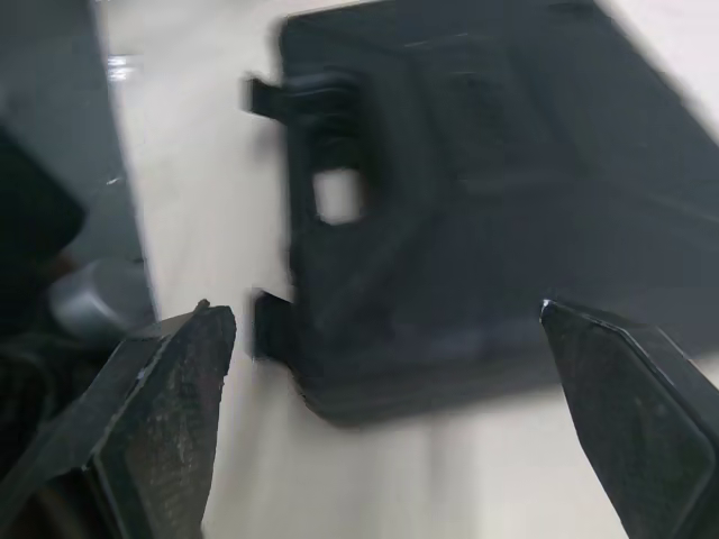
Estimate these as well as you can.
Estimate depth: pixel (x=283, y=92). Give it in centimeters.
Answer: 22.6 cm
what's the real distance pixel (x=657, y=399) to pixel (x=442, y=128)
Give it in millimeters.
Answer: 148 mm
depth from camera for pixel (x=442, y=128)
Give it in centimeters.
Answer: 18.6 cm
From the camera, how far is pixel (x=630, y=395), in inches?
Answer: 2.7 in
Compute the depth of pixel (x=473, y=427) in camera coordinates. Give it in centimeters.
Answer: 17.3 cm
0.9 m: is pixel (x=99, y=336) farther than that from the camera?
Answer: No
